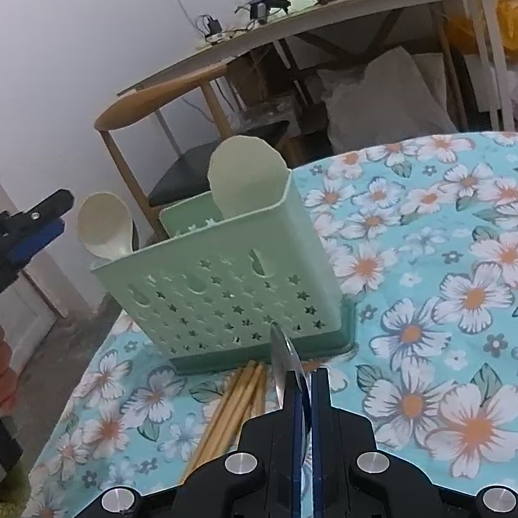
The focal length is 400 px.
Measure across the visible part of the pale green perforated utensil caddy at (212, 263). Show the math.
Physical size: about 14.7 cm
Opposite edges: (182, 202), (259, 358)
Size in pixels = sqrt((259 - 182)^2 + (358 - 202)^2) = 174 px
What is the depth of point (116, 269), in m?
0.288
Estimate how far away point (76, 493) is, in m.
0.295
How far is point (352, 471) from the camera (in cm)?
7.6
